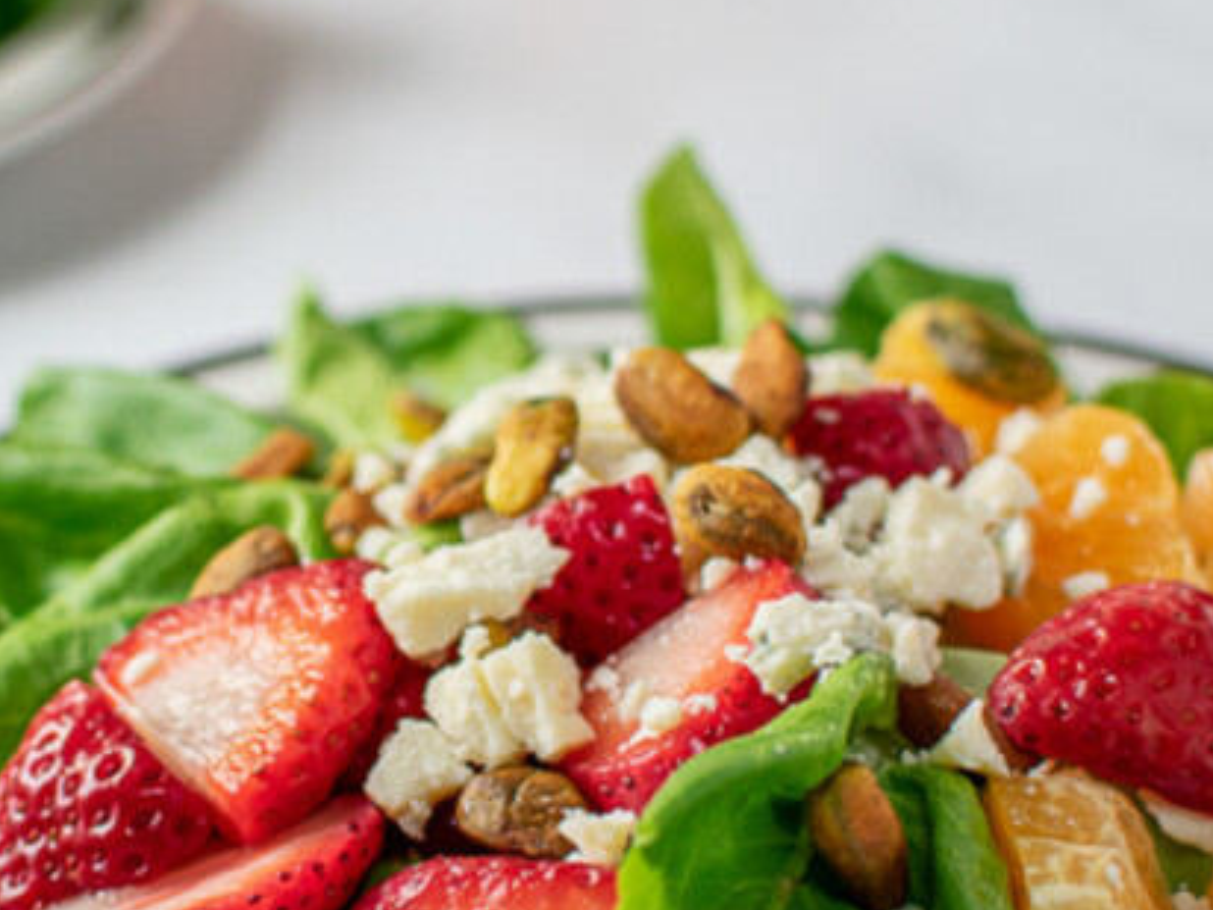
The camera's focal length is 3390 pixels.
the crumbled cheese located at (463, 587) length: 2 centimeters.
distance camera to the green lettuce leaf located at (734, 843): 31 centimeters.
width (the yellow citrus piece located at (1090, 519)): 2 centimeters.
